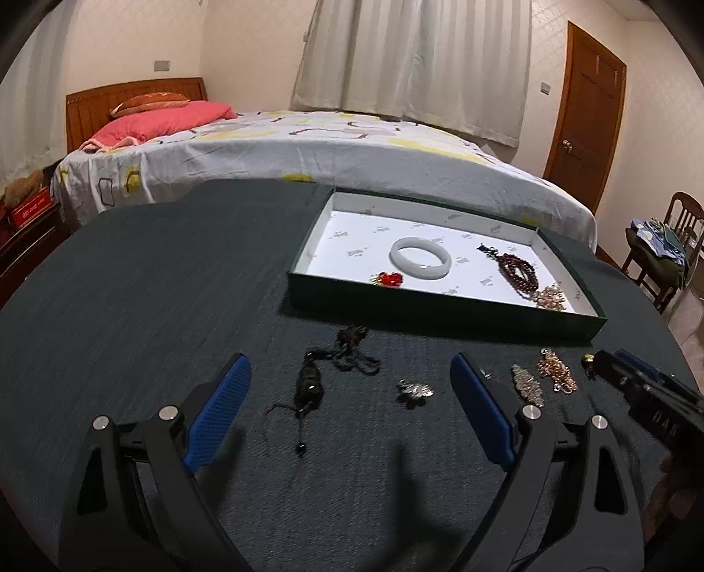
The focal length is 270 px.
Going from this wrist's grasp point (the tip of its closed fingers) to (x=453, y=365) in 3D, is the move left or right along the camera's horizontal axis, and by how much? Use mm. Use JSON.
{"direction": "right", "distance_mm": 45}

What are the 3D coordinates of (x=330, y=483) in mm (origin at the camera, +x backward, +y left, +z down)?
(-116, 11, 106)

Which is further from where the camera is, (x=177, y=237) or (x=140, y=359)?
(x=177, y=237)

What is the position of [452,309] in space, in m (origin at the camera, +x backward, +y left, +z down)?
(-0.200, -0.079, 0.020)

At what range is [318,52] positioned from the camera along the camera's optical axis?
134.4cm

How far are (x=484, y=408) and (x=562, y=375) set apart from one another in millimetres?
170

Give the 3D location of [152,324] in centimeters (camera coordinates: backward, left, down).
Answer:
(-18.3, 16.9, 3.4)

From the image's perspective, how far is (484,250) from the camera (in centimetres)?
32.8

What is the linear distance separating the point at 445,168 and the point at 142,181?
2.700 feet

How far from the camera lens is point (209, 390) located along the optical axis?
82 millimetres

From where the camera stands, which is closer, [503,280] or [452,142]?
[503,280]

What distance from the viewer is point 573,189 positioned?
1707 mm

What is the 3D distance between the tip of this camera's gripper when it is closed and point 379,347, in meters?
0.07

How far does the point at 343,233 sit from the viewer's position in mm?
324

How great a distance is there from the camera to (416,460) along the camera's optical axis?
129mm

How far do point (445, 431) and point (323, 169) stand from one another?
55.5cm

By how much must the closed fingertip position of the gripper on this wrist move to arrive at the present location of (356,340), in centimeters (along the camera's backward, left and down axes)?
(-5.8, -0.4, 0.5)

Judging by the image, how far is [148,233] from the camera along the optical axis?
0.970ft

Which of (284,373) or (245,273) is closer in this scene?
(284,373)

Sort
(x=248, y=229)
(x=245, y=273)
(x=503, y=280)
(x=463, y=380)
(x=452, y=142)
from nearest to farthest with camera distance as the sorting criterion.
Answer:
1. (x=463, y=380)
2. (x=245, y=273)
3. (x=503, y=280)
4. (x=248, y=229)
5. (x=452, y=142)

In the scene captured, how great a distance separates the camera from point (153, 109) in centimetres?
83.7

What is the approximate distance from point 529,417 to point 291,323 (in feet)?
0.58

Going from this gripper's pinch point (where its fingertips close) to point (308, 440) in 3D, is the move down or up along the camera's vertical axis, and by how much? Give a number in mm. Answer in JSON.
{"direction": "down", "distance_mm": 54}

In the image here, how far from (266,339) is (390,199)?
0.26 meters

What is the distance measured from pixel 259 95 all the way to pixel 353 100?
0.74 meters

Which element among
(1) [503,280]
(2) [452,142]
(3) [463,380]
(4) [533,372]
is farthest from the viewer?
(2) [452,142]

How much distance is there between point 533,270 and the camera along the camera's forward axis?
0.29 metres
